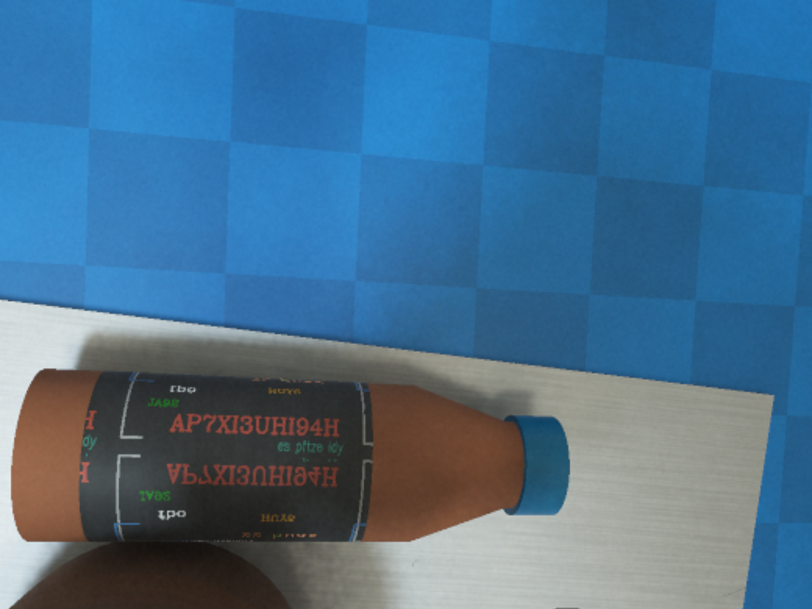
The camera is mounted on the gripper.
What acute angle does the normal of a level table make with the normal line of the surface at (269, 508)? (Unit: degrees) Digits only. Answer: 22
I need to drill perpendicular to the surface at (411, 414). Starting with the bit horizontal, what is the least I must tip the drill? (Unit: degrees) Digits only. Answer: 44
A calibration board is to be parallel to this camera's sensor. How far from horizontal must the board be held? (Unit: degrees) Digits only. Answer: 10
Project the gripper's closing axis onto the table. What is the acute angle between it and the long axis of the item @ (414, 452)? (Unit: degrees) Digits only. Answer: 5
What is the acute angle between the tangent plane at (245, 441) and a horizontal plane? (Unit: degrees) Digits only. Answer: 23
